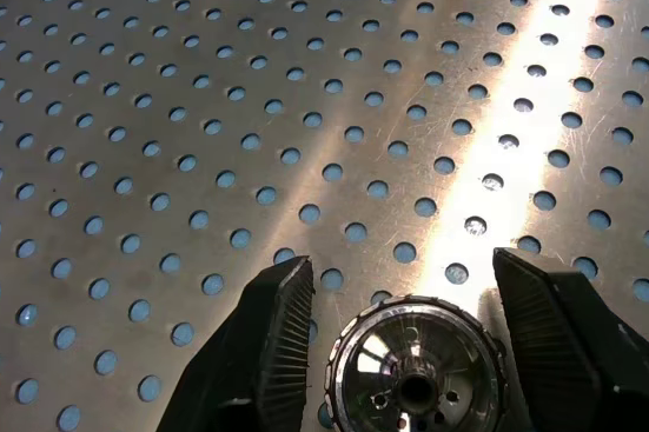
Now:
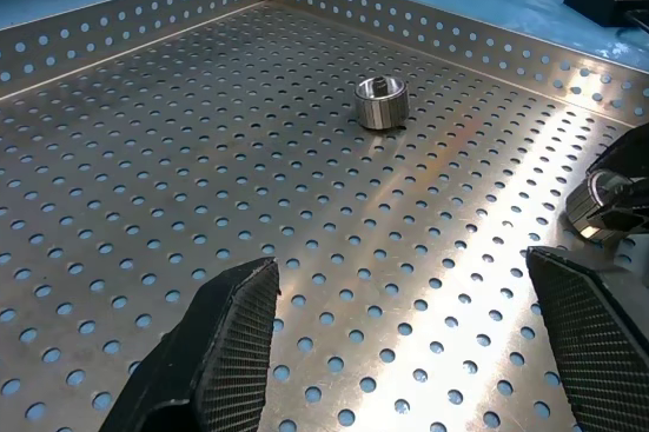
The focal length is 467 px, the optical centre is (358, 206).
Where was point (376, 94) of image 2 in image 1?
out of view
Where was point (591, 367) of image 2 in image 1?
on the gripper
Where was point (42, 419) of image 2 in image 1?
[118, 371]
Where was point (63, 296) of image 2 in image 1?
[87, 209]
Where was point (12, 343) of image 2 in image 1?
[47, 282]
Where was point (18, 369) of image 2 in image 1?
[66, 313]
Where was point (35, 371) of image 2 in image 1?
[88, 312]
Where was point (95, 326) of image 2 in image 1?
[141, 242]
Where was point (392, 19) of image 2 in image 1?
out of view
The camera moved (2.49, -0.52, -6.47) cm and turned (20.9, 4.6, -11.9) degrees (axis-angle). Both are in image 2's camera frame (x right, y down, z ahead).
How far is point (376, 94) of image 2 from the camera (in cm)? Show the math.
Same point in image 1: out of view, so can't triangulate
Depth ≈ 30.2 cm
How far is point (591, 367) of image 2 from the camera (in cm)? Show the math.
Same point in image 1: it moves with the camera, so can't triangulate
Depth ≈ 7.8 cm
